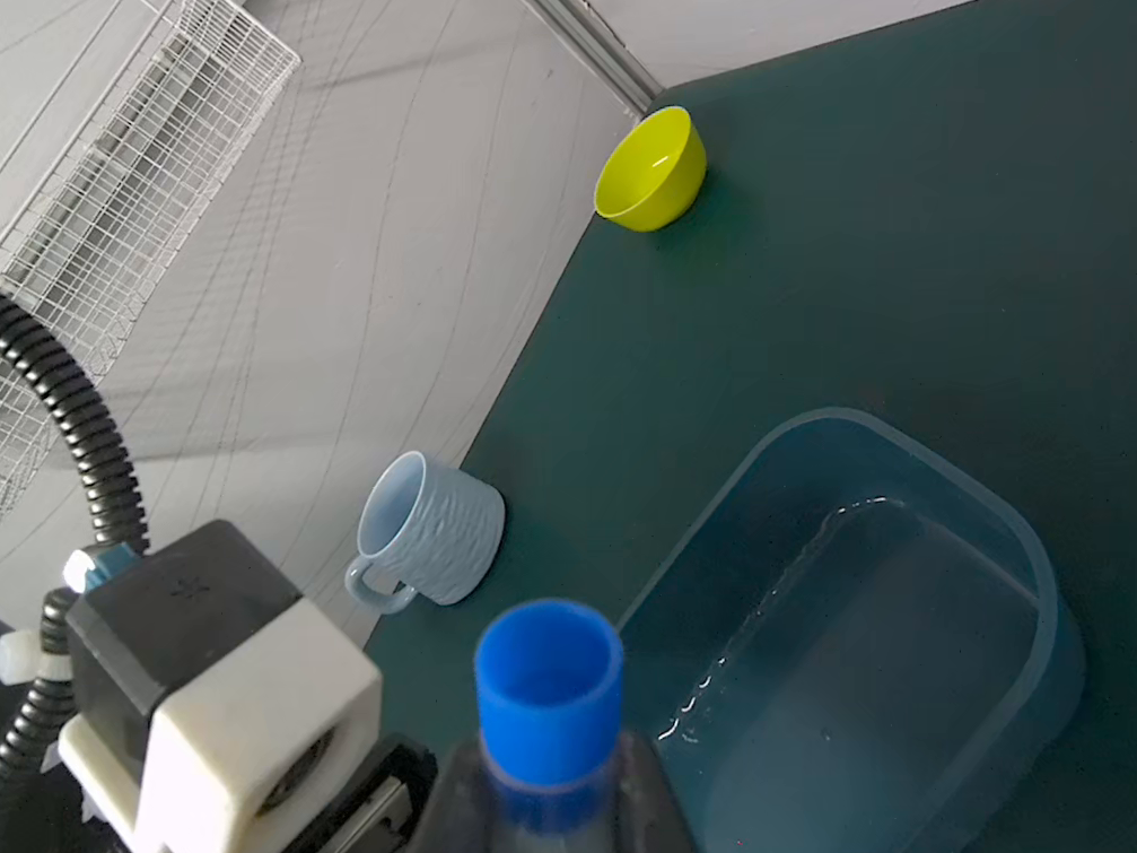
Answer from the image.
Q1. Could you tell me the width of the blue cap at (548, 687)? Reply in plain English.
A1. Approximately 1.5 centimeters.

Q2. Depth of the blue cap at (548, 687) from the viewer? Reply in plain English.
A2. Its depth is about 8.1 centimeters.

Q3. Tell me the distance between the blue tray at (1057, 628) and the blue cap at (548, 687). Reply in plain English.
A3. I'd say 25.5 centimeters.

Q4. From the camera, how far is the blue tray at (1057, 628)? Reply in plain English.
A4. It's about 25.8 centimeters away.

